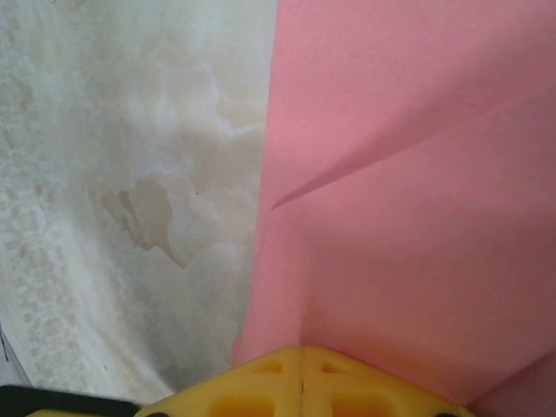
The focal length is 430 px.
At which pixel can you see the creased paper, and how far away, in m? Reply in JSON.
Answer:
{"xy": [444, 159], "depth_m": 0.060}

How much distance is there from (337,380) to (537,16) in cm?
6.1

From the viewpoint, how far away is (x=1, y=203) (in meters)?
0.355

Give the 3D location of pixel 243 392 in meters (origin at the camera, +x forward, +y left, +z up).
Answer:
(0.071, 0.006, -0.031)

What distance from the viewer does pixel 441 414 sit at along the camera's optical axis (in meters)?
0.061

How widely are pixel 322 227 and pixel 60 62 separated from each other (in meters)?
0.144

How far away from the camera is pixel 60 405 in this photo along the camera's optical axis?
0.119m

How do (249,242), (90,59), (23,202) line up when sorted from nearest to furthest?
(249,242), (90,59), (23,202)

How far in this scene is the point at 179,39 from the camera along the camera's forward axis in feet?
0.342

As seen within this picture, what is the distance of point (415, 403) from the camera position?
0.213 ft

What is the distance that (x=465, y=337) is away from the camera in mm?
63

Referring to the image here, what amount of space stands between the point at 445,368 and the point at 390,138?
38 mm

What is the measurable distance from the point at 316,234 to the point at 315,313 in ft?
0.057

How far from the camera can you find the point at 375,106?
6.6cm

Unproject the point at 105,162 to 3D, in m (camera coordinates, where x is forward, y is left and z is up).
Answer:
(0.159, 0.063, 0.017)

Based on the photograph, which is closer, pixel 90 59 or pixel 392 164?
pixel 392 164

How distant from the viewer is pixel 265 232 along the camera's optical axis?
3.76 inches

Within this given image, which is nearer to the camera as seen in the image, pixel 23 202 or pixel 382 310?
pixel 382 310
